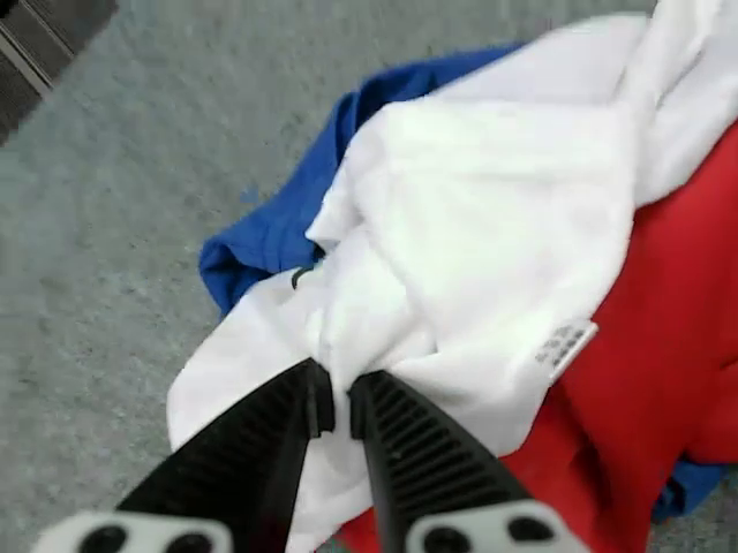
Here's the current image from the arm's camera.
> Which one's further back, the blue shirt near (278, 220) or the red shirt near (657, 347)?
the blue shirt
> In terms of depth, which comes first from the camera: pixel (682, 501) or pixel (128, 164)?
pixel (682, 501)
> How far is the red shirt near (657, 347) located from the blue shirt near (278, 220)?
13.1 cm
